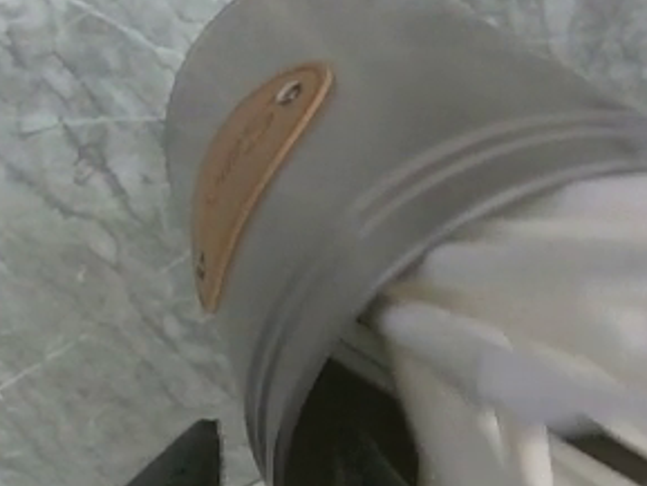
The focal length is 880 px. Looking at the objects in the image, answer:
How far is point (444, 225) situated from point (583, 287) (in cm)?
2.3

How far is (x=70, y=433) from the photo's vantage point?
1.009 feet

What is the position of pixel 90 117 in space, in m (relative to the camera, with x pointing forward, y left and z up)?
(0.261, 0.068, 0.036)

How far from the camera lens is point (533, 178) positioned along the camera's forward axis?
12.6 centimetres

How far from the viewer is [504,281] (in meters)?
0.12

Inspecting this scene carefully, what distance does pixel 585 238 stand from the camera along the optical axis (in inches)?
4.62

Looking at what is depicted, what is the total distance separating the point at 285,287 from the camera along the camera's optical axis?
14.7cm

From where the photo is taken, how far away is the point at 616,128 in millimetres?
132

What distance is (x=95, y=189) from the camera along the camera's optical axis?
0.27 m

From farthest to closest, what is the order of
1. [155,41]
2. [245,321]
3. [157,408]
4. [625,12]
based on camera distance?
[157,408] → [625,12] → [155,41] → [245,321]

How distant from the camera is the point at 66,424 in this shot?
0.30m

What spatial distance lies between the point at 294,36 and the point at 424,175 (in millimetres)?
86

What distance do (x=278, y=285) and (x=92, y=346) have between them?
0.16 m

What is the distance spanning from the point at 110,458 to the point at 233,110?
6.57 inches

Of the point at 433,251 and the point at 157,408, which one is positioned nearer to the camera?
the point at 433,251

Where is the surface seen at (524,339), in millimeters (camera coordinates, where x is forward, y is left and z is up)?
(116, -26, -13)

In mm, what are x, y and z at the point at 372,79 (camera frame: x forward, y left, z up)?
(172, -9, 31)

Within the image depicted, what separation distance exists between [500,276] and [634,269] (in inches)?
0.71

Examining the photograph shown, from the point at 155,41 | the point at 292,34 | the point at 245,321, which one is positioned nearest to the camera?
the point at 245,321

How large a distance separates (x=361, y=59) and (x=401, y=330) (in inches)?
2.94

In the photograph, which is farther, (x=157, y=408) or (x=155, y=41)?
(x=157, y=408)

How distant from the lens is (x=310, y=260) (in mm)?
145

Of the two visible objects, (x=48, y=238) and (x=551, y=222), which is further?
(x=48, y=238)
